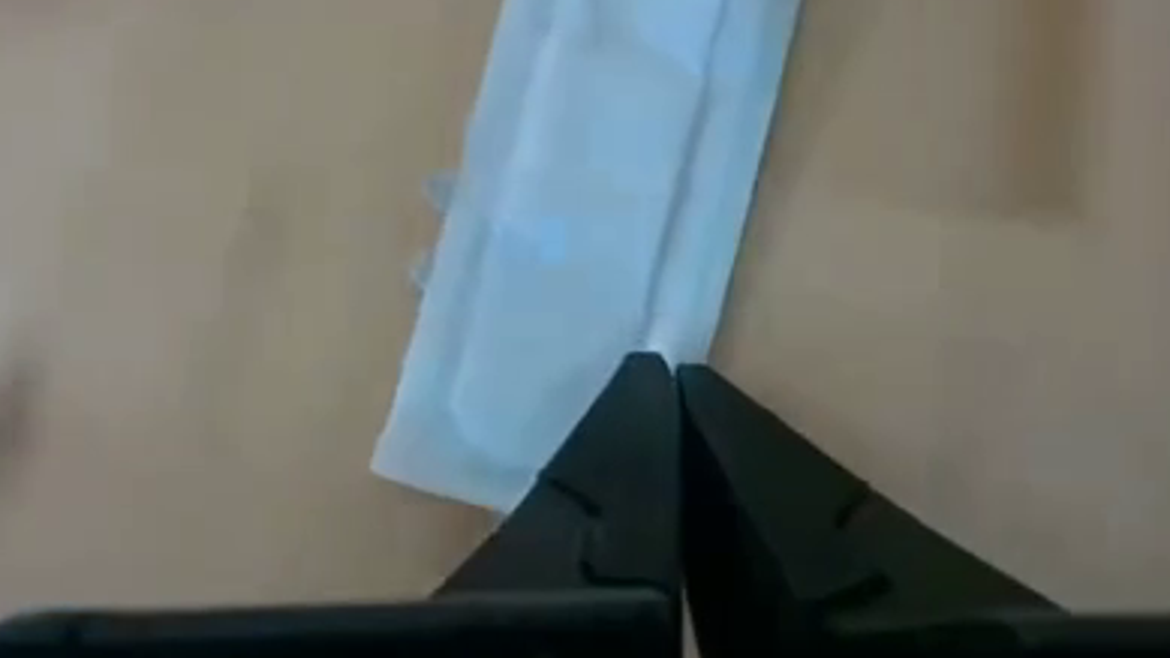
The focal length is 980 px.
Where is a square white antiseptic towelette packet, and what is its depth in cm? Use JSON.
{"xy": [627, 103], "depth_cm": 9.7}
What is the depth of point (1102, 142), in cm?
9.0
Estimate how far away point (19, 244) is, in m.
0.105
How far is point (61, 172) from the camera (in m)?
0.106
